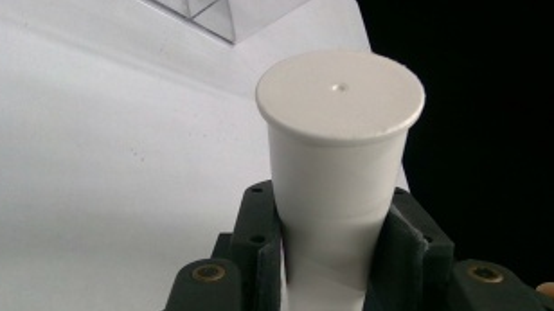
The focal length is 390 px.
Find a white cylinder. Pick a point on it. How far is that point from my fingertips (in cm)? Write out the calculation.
Where the fingertips would meet: pixel (331, 219), depth ≈ 11.2 cm
White cylinder: pixel (340, 97), depth ≈ 7.4 cm
Forward = object depth - fingertip depth = 7.4 - 11.2 = -3.8 cm
Right of the fingertips ≈ -0.2 cm
Down from the fingertips ≈ -2.4 cm
Distance = √(forward² + right² + down²) = √((-3.8)² + (-0.2)² + (-2.4)²) = 4.5 cm
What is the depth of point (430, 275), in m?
0.079
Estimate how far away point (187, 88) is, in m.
0.203
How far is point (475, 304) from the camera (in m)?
0.064
